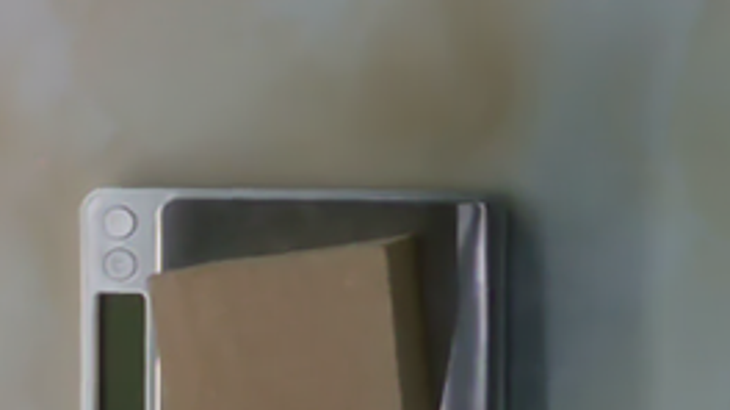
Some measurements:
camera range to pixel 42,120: 40.0 centimeters
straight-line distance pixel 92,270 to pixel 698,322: 18.3 centimeters
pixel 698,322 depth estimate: 36.6 centimeters
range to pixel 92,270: 38.8 centimeters
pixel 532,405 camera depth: 37.5 centimeters
